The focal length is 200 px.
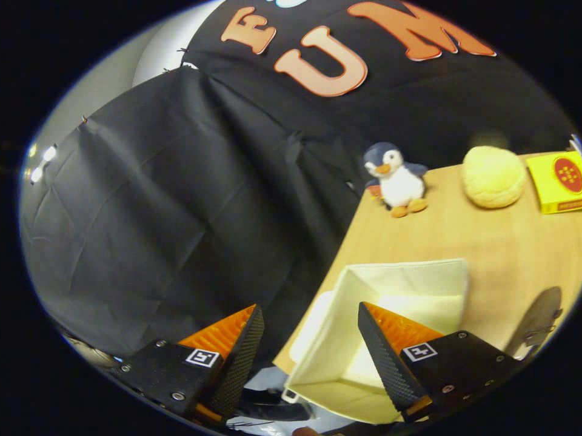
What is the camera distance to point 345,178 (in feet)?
3.21

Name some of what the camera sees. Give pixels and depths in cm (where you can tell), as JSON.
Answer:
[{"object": "toy penguin", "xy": [396, 180], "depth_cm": 49.4}, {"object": "light wooden table", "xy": [496, 248]}, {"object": "open cream storage box", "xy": [399, 290], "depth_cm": 30.7}, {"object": "round yellow plush ball", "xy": [493, 176]}, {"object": "yellow carton", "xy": [561, 180]}]

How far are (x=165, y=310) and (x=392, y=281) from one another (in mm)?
784

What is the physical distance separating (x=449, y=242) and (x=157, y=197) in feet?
3.18

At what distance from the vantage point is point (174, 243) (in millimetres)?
669

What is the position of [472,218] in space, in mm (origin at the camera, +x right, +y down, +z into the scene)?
(424, -4, 323)

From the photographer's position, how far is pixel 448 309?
22.4 cm

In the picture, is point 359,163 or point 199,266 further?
point 359,163

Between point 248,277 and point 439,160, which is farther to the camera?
point 248,277

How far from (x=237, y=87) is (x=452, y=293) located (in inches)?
48.50

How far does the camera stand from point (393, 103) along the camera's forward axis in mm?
492

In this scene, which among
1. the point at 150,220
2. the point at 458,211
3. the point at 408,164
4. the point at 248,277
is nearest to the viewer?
the point at 458,211

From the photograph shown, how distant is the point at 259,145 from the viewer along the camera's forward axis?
88.8cm

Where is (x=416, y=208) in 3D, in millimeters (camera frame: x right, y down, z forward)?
(344, -35, 469)

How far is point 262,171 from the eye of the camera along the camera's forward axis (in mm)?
919

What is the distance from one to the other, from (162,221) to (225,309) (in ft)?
1.54

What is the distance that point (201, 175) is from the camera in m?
0.77

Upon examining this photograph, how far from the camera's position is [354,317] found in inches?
11.87
